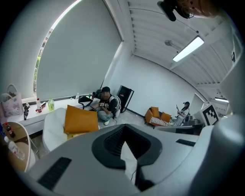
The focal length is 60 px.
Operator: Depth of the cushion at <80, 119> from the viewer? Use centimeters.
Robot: roughly 64.6 cm
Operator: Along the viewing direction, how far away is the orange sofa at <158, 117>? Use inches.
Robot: roughly 91.4 in
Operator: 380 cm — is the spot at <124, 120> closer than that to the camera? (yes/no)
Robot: yes
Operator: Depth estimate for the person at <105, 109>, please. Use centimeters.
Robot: roughly 128.1 cm
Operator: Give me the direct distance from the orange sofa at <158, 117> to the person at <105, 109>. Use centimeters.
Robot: roughly 236.0 cm
